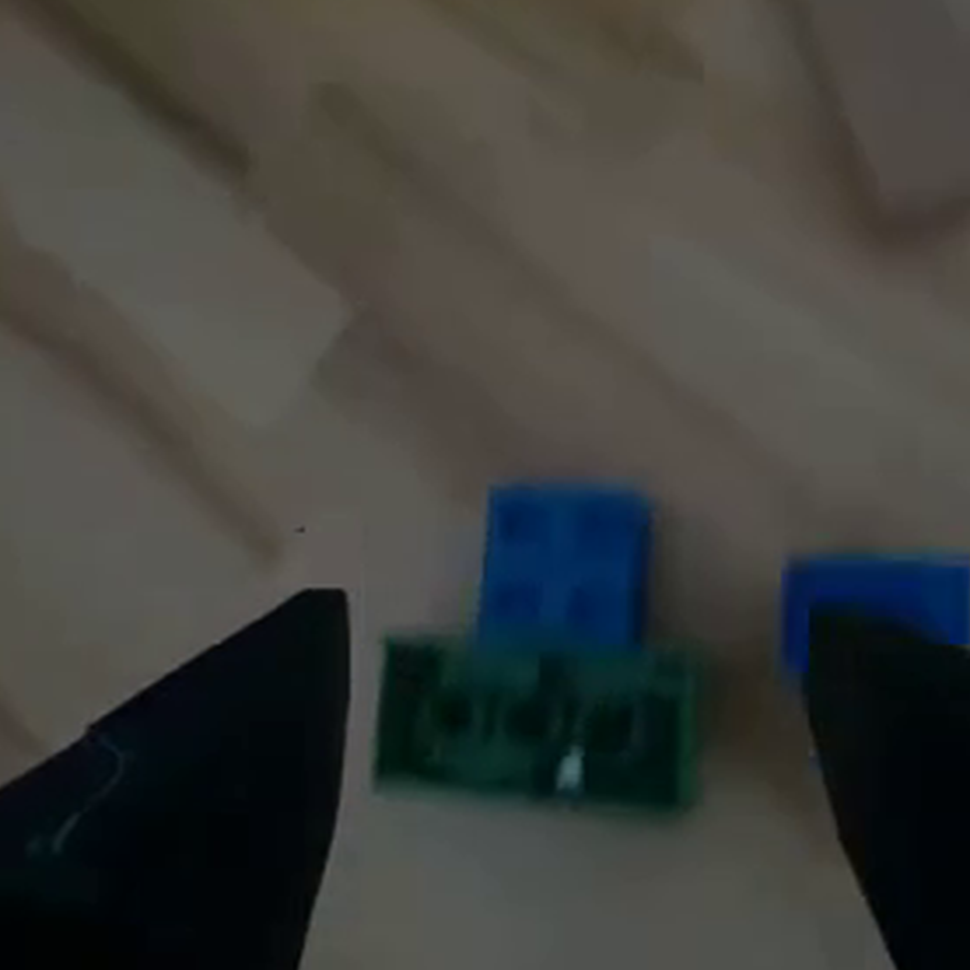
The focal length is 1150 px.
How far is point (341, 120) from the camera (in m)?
0.291
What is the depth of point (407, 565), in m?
0.264
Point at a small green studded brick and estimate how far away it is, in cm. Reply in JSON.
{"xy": [544, 723], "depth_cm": 22.7}
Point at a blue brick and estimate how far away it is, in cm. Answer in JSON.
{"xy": [565, 565], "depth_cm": 23.3}
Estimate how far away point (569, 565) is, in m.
0.233
